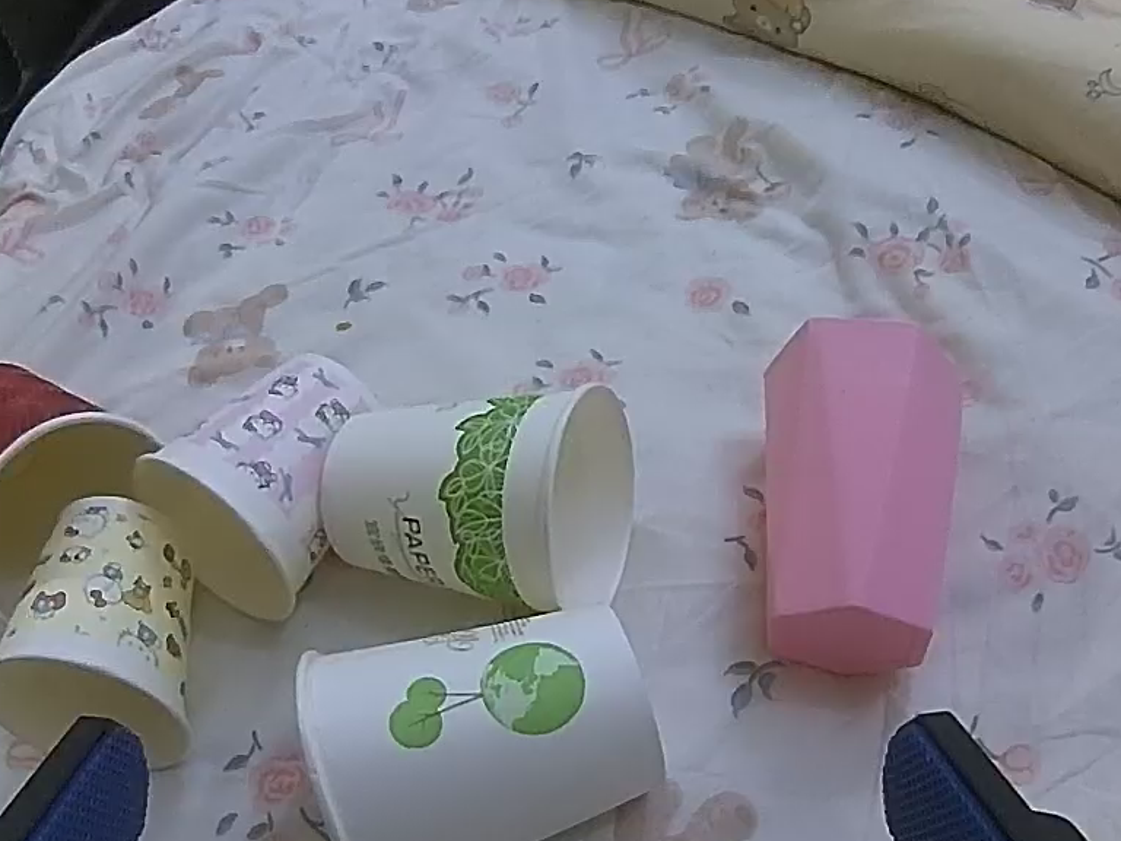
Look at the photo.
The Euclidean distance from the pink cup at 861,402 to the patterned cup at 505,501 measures 4 in.
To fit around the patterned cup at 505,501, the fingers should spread 2 in.
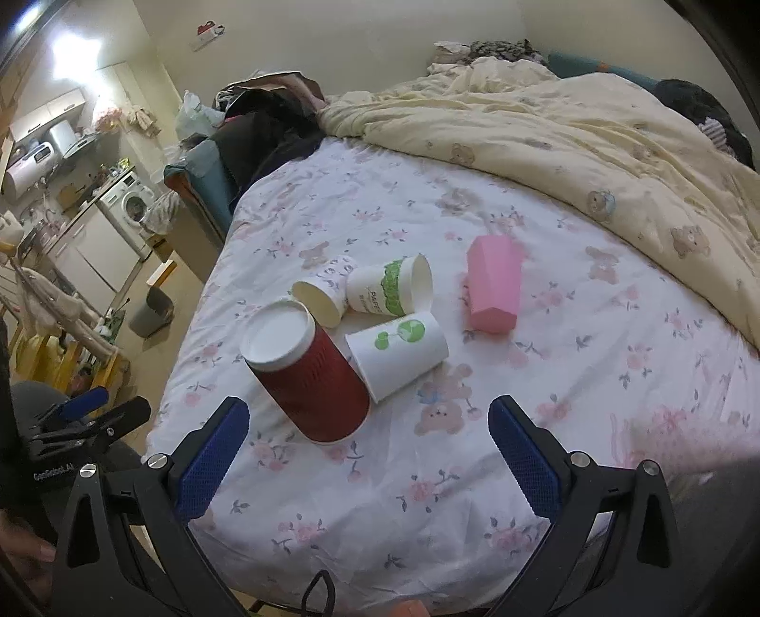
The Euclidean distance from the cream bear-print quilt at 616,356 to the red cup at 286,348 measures 12 in.
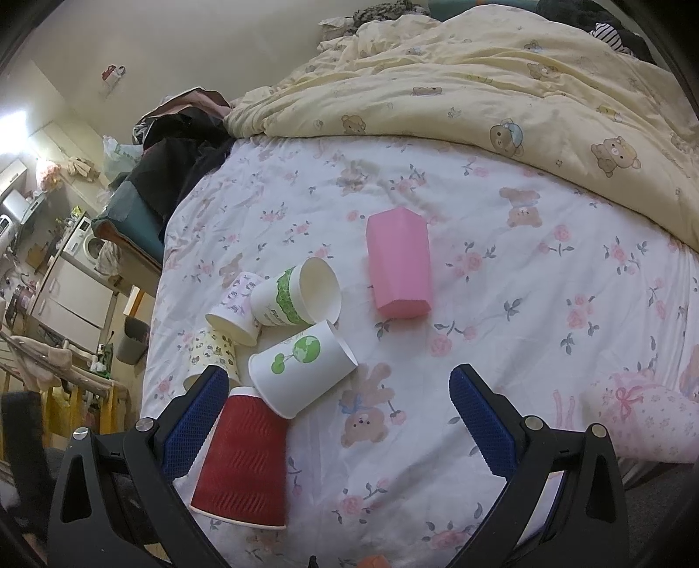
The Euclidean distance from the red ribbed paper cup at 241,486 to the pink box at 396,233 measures 10 in.
